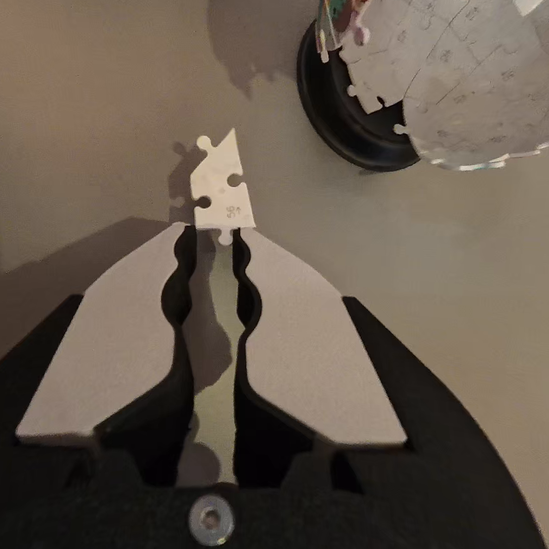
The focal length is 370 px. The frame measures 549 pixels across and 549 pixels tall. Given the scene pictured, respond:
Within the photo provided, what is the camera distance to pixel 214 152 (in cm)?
14.5

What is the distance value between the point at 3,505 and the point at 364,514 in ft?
0.166

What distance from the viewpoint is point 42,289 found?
131 mm

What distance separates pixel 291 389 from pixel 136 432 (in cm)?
2.9

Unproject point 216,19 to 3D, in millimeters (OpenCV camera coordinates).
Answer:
(-28, -120, 168)

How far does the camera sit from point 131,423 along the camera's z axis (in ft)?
0.206

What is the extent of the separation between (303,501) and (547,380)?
0.246 metres

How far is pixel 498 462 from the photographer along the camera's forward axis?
0.068 meters

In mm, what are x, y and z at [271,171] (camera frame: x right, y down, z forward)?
(-3, -49, 177)

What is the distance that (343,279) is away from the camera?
0.627 feet

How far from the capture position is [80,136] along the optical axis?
5.50 inches

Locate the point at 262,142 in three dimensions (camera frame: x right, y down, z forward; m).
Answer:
(-0.007, -0.063, 0.176)

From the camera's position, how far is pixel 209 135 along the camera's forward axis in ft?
0.539

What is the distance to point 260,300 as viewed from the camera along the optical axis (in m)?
0.093

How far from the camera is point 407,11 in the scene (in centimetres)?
11.1

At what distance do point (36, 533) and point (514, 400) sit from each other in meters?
0.250

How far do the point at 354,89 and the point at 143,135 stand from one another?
0.093 metres
